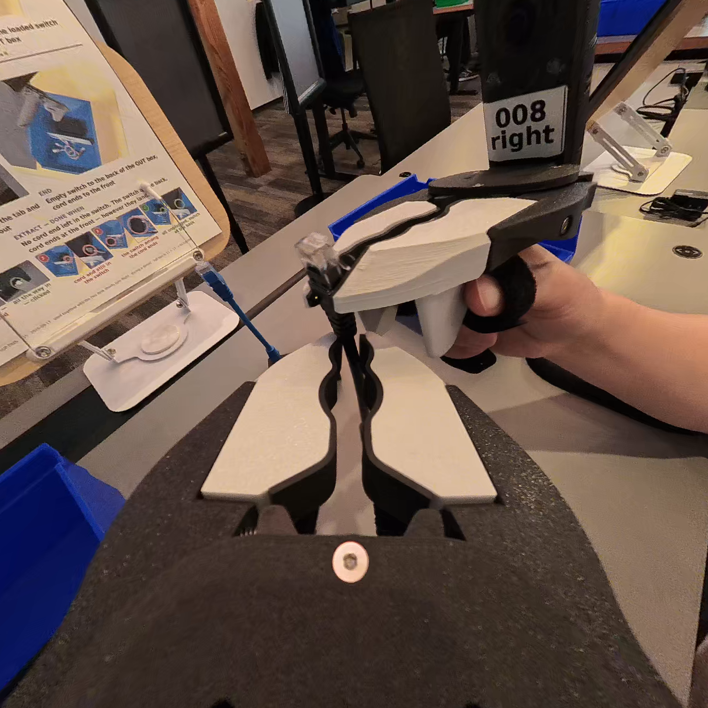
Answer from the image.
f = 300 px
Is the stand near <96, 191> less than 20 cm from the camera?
no
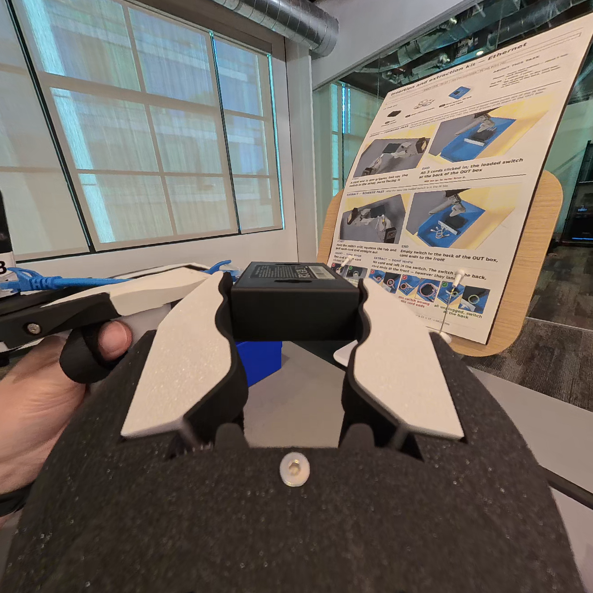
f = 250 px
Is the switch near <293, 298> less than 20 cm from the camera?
yes
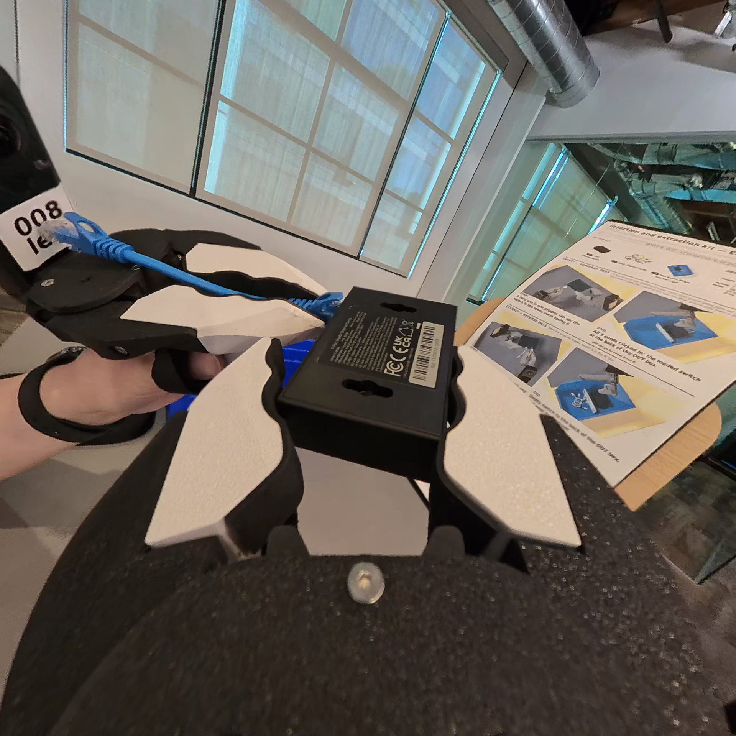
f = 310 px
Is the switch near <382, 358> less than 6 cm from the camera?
no
